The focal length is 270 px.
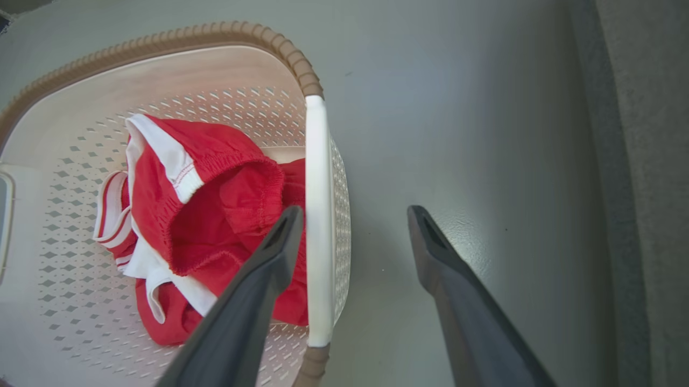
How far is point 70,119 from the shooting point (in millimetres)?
192

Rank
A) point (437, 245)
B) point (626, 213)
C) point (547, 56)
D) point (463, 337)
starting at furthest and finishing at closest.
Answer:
point (547, 56) > point (626, 213) > point (437, 245) > point (463, 337)

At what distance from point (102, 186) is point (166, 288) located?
117 millimetres

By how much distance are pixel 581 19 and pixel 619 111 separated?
0.224ft

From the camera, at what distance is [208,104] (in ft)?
0.64

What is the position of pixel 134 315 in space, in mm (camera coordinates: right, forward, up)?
(-194, 237, -115)

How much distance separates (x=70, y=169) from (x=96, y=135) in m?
0.04

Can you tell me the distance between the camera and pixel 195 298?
0.19m

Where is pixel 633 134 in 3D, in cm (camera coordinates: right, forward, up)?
(15.3, 13.0, 3.0)

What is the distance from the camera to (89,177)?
226 mm

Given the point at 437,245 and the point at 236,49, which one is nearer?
the point at 437,245

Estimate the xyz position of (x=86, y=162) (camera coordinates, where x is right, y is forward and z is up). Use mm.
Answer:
(-224, 221, 26)

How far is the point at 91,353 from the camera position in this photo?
19.4 cm

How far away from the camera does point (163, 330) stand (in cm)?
20.5

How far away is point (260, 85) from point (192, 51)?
0.138 feet

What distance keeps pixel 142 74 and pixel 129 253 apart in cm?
17.1

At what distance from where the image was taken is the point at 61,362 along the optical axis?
181mm

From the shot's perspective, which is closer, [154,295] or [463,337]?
[463,337]

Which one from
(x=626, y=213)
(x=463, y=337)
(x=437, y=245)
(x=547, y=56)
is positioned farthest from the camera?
(x=547, y=56)

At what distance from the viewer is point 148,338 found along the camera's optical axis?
22.0 cm

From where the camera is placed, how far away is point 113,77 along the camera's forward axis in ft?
0.55

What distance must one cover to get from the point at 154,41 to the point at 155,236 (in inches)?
4.76

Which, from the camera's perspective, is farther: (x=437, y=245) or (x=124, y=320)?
(x=124, y=320)
